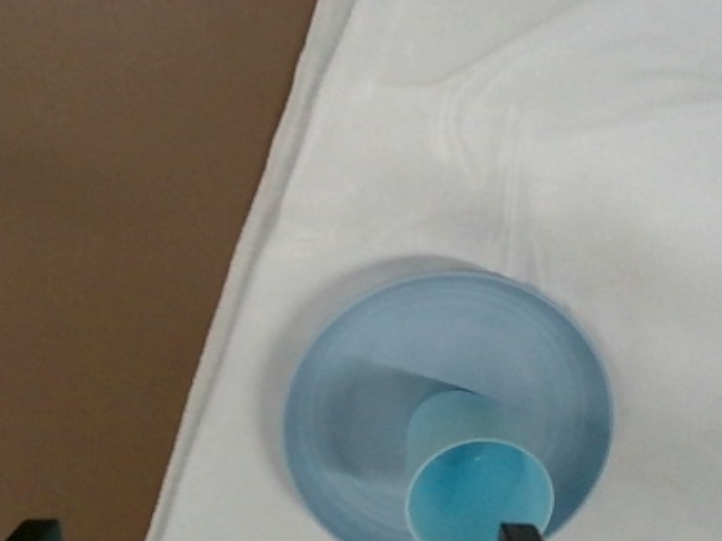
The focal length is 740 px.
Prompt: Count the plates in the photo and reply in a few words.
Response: Just one plate.

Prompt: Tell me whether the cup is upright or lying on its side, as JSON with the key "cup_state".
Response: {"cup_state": "upright"}

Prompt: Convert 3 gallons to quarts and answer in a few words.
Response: 12 quarts.

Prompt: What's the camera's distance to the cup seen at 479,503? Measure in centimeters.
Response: 43.6 cm

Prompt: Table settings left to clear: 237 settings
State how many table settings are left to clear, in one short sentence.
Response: There are 237 table settings left to clear.

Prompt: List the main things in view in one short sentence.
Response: A blue cup, a blue plate, a white cloth and a brown surface are in view.

